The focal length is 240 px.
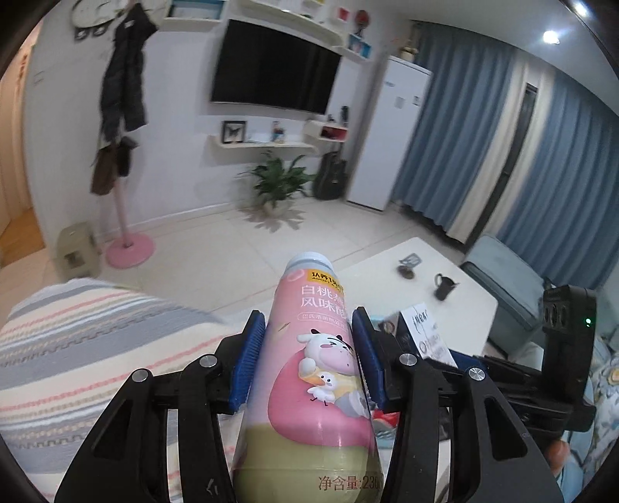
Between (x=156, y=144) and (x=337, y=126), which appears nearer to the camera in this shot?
(x=156, y=144)

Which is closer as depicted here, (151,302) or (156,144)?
(151,302)

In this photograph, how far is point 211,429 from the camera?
4.7 cm

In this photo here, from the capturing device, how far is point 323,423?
0.200ft

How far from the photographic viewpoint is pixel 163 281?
1178mm

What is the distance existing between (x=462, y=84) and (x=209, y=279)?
117.40 inches

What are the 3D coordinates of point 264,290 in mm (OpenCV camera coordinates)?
(-261, 193, 1336)

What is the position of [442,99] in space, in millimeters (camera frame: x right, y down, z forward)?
(1450, -1709, 1869)

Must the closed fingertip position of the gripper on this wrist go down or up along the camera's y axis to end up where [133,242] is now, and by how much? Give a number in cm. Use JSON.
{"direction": "up", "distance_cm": 12.9}

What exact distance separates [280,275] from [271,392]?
1.40 m

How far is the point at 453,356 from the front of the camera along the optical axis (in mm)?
191

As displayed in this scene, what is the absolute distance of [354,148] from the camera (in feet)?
8.12

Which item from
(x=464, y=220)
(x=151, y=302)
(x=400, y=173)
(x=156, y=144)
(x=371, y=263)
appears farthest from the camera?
(x=400, y=173)

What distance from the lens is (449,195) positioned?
217.2cm

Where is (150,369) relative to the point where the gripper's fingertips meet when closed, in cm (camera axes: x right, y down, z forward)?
(-18.3, 9.5, 7.5)

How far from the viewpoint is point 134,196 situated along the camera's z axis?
50.39 inches

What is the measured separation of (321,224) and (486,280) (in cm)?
142.2

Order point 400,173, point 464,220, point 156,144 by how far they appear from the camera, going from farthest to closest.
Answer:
point 400,173, point 464,220, point 156,144

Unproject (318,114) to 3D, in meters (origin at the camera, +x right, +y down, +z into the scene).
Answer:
(0.080, -1.272, 1.865)

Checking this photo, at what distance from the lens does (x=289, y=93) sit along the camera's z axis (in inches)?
61.01

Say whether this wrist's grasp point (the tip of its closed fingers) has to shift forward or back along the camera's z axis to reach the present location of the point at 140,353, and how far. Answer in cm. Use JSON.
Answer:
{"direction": "forward", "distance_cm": 8.5}

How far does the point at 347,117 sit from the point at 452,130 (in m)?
1.15

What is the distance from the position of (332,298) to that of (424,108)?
282.5 cm

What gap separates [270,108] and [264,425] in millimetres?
1981

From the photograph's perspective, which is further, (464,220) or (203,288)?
(464,220)

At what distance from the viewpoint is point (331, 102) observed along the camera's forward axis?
191.8 cm

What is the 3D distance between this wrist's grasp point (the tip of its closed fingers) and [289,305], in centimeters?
2.0
